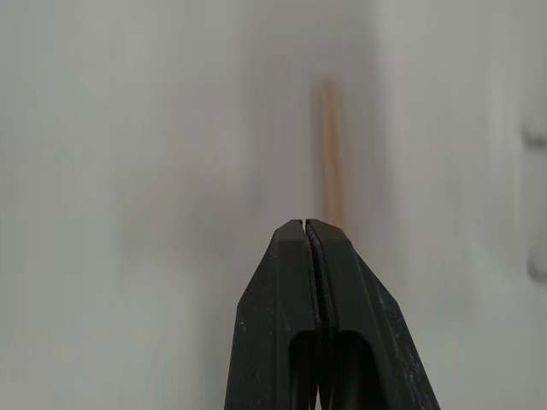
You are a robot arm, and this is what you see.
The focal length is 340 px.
Does the spot at pixel x=141, y=204 sit beyond the 200 millimetres mark from the camera?
Options: No | Yes
-> No
Estimate depth: the spot at pixel x=119, y=240.
Options: 221 millimetres | 110 millimetres | 27 millimetres | 55 millimetres
-> 110 millimetres
From where the camera stands, is the spot at pixel x=117, y=210 or the spot at pixel x=372, y=48 closer?
Options: the spot at pixel x=372, y=48 | the spot at pixel x=117, y=210
-> the spot at pixel x=117, y=210
